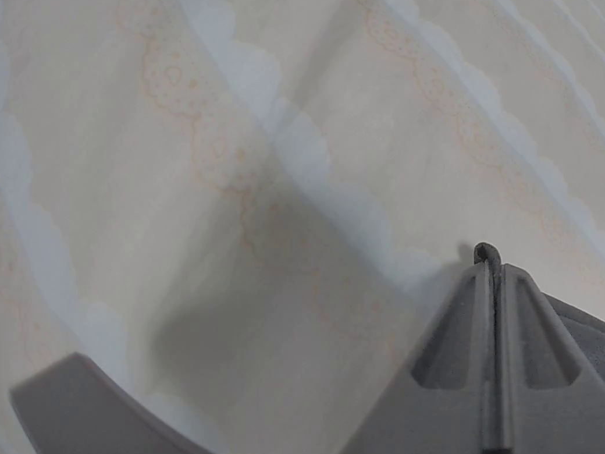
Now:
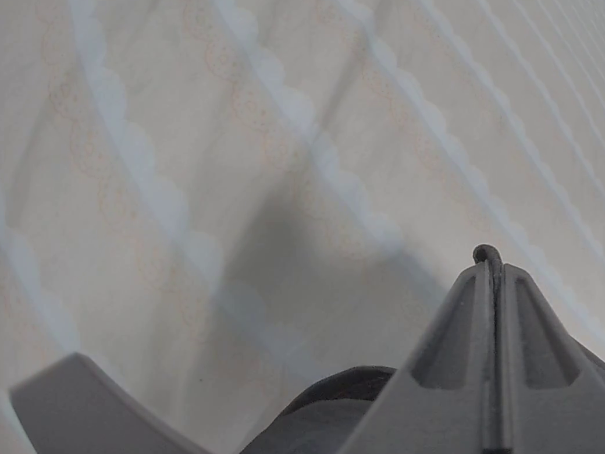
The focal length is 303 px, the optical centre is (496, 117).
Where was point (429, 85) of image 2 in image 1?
[467, 43]
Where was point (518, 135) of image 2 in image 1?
[588, 112]
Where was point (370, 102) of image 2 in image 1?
[381, 64]
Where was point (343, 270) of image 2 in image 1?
[353, 358]
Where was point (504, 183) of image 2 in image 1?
[583, 178]
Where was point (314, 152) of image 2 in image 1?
[283, 149]
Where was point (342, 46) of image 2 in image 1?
out of view
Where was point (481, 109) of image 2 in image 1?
[541, 78]
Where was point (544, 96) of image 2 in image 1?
[604, 65]
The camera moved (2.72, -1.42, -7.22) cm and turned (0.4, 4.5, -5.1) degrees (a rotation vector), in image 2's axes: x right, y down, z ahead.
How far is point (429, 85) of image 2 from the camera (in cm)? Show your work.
Same point in image 1: (467, 43)
Lens distortion: small
Without the rotation = (467, 43) rotated by (-0.4, -4.5, 5.1) degrees = (450, 41)
Shift in y = 41 − 85 = -44 px
Pixels from centre = 41 − 117 = -76 px
Depth = (focal length × move down − pixels from centre × move ahead) / shift = (303 × (-1.42) − (-76) × (-7.22)) / (-44) = (-430.26 − 548.72) / (-44) = -978.98 / (-44) = 22.2 cm
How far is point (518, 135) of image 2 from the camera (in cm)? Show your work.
Same point in image 1: (588, 112)
Lens distortion: small
Without the rotation = (588, 112) rotated by (-0.4, -4.5, 5.1) degrees = (563, 121)
Shift in x = 563 − 518 = 45 px
Pixels from centre = 563 − 496 = 67 px
Depth = (focal length × move right − pixels from centre × move ahead) / shift = (303 × 2.72 − 67 × (-7.22)) / 45 = (824.16 − (-483.74)) / 45 = 1307.9 / 45 = 29.1 cm
